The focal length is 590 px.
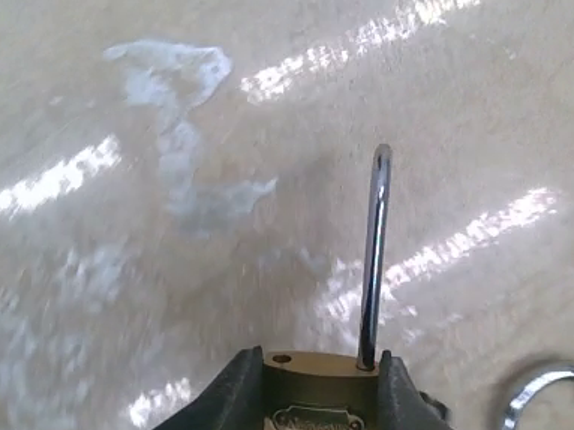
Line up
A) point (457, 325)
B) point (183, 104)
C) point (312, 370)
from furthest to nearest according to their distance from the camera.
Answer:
1. point (457, 325)
2. point (183, 104)
3. point (312, 370)

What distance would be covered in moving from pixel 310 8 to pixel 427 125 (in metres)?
0.049

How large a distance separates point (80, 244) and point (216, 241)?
3.8cm

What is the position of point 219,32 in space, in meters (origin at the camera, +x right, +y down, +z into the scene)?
(-0.018, -0.051, 0.171)

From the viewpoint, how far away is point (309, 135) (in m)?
0.179

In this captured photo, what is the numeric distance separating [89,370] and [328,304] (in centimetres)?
7.6

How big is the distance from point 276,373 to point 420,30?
0.366 feet

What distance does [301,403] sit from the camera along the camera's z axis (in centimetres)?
12.9

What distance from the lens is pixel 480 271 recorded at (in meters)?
0.194

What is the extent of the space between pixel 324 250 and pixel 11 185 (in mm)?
91

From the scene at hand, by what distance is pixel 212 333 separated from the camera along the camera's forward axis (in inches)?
7.25

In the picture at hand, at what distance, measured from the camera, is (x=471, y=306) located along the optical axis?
0.640ft

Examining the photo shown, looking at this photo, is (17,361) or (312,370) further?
(17,361)

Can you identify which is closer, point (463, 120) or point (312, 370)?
point (312, 370)

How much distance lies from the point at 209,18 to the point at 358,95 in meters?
0.047

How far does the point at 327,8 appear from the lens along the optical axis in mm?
174

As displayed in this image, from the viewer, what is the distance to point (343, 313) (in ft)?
0.621

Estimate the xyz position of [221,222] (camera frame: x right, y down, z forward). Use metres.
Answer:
(-0.019, 0.003, 0.179)

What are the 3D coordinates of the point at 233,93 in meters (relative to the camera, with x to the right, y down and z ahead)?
(-0.015, -0.034, 0.174)

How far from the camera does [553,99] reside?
0.616 feet

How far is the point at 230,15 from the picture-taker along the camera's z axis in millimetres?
171

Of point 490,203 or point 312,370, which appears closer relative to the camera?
point 312,370

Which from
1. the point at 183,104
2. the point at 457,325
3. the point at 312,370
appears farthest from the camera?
the point at 457,325
